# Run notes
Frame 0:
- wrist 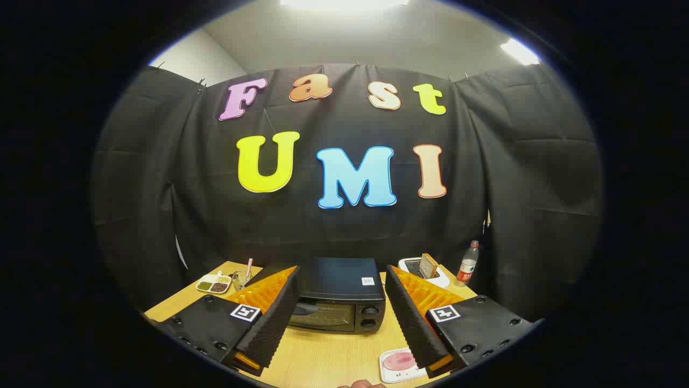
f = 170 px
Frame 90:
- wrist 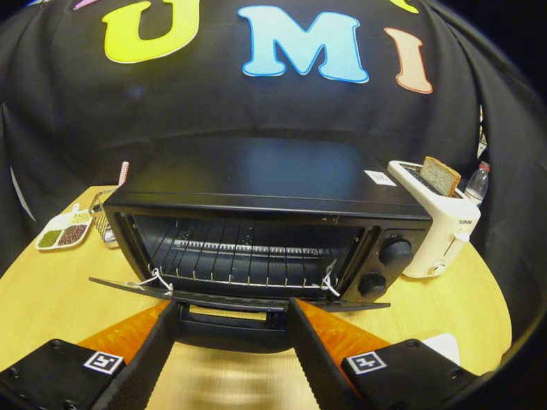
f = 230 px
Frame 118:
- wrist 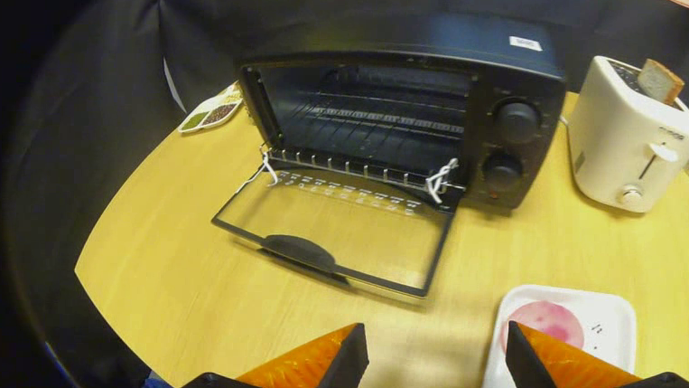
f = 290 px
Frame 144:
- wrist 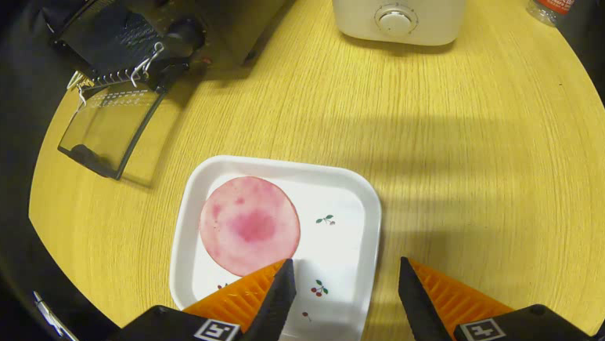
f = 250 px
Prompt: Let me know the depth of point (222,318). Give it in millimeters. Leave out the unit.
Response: 85

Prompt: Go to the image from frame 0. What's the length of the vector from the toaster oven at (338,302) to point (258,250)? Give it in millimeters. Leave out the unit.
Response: 585

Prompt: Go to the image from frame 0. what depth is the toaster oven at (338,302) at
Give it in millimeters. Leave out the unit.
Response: 295

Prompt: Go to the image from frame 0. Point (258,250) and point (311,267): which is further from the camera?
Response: point (258,250)

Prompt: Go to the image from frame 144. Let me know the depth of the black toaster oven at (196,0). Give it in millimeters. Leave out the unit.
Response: 147

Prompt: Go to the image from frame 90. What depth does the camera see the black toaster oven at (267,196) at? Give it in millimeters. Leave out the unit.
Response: 204

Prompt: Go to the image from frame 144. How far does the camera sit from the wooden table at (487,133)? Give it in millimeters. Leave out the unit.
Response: 160

